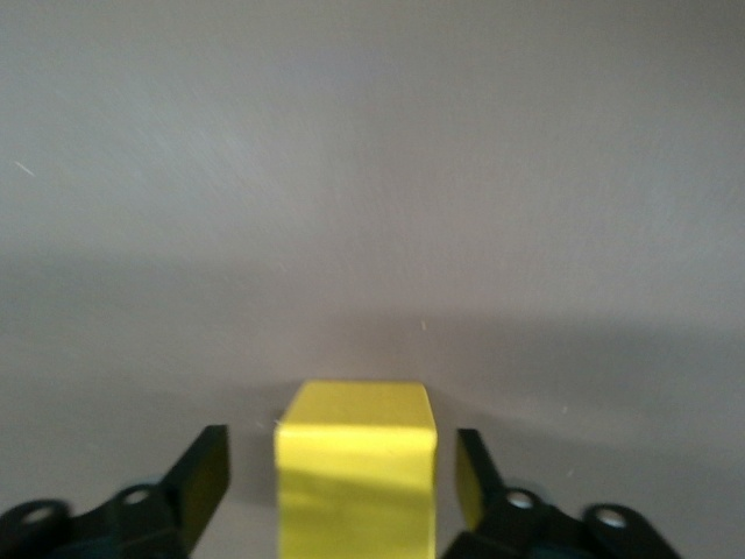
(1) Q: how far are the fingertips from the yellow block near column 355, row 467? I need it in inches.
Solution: 1.1 inches away.
